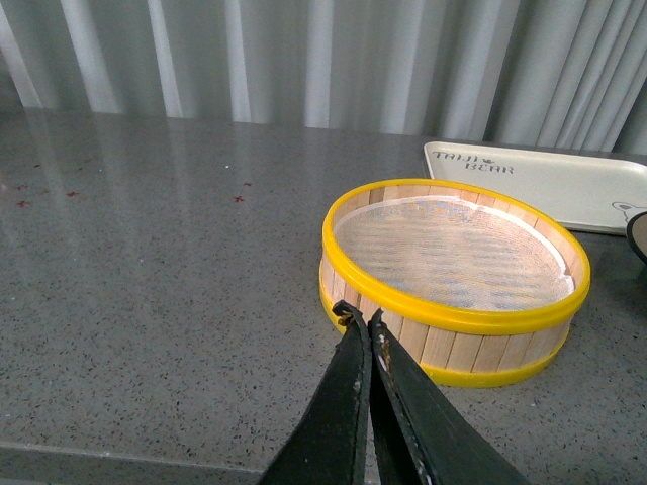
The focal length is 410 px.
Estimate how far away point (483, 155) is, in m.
0.715
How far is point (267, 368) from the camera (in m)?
0.291
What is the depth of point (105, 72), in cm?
75.5
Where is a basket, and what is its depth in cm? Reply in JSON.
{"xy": [477, 346], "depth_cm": 26.6}
